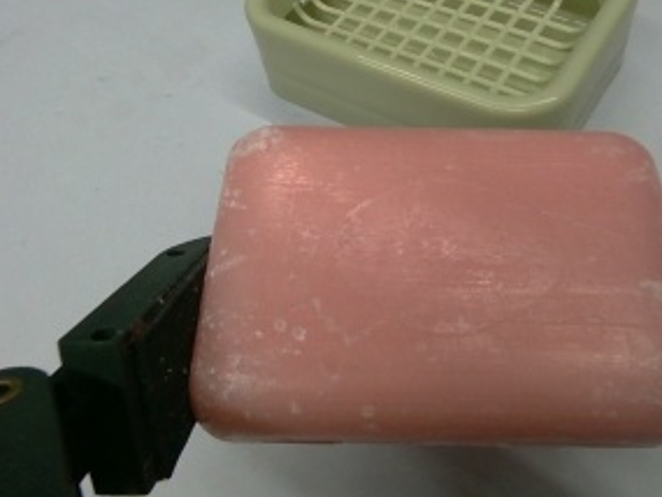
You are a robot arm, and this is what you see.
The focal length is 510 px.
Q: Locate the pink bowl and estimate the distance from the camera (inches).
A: No pink bowl in view, so I can't say.
Q: Which is the closer of the two, the point at (142, 49) or the point at (454, 317)?
A: the point at (454, 317)
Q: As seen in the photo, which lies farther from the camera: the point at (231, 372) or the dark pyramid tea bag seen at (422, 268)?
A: I can't tell, because I don't see any dark pyramid tea bag.
Q: Give a pixel on the dish, and its distance along the optical axis in inches.
A: (458, 38), 6.8 inches
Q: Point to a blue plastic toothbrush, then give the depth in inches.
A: I don't see the blue plastic toothbrush anywhere in the frame.
